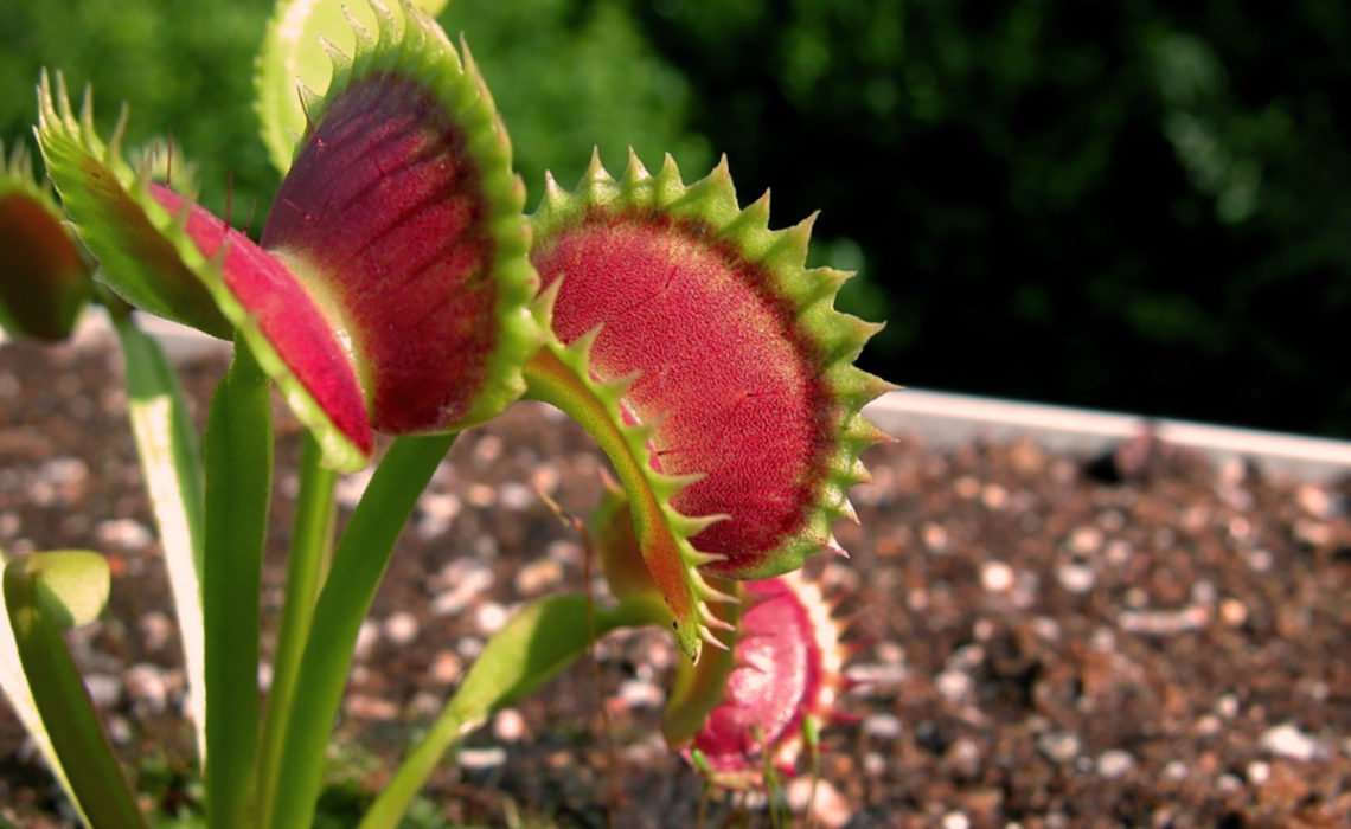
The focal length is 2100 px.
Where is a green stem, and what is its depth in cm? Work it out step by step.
Location: (170, 490)
Endpoints: (128, 312), (202, 762)
Apparent size = sqrt((202 - 128)^2 + (762 - 312)^2) = 456 px
Physical size ≈ 3.4 cm
Depth = focal length * physical size / apparent size = 2100 * 3.4 / 456 = 15.7 cm
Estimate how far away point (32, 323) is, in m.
0.167
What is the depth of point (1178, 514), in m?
0.228
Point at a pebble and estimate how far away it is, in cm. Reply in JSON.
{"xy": [1164, 621], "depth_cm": 20.5}
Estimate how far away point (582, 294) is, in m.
0.127
